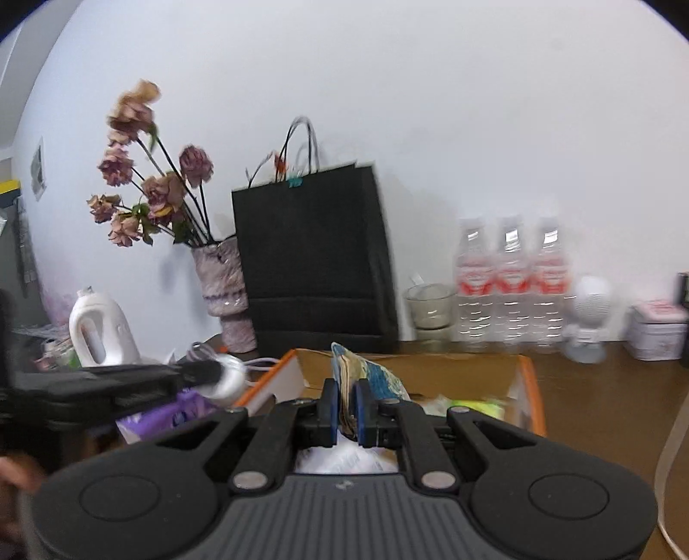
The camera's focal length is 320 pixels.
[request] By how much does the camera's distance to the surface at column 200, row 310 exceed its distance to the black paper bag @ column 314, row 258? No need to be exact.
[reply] 347 mm.
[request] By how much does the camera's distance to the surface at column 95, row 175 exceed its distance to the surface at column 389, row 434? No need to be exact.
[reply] 751 mm.
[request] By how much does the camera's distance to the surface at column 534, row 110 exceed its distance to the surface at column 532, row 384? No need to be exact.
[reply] 60 mm.
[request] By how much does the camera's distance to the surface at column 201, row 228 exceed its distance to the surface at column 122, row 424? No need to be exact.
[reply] 245 mm.
